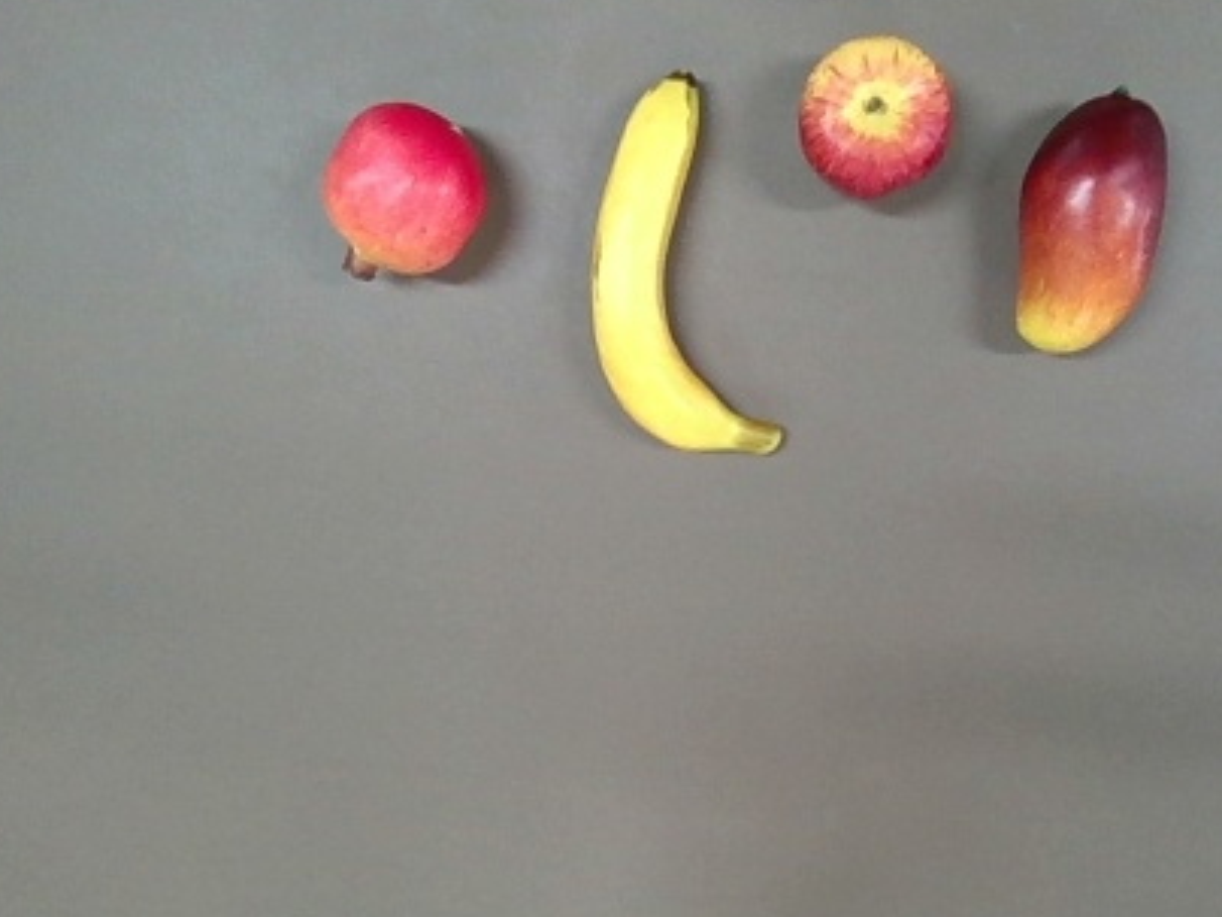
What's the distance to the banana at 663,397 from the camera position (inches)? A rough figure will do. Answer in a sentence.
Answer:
The camera is separated from the banana at 663,397 by 23 inches.
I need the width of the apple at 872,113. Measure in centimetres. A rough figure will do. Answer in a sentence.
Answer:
Measured across, the apple at 872,113 comes to 7 centimetres.
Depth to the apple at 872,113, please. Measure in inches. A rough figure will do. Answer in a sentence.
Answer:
The apple at 872,113 sits 21 inches from the camera.
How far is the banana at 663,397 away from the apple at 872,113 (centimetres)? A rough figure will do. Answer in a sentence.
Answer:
The distance of the banana at 663,397 from the apple at 872,113 is about 17 centimetres.
